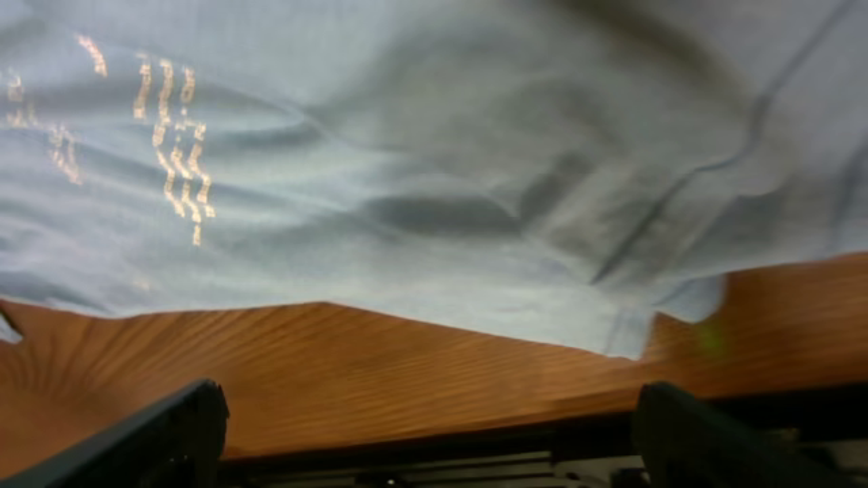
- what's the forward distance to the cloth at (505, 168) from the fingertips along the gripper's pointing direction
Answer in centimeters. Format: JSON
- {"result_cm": 8.8}
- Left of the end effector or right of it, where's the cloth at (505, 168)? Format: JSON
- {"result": "right"}
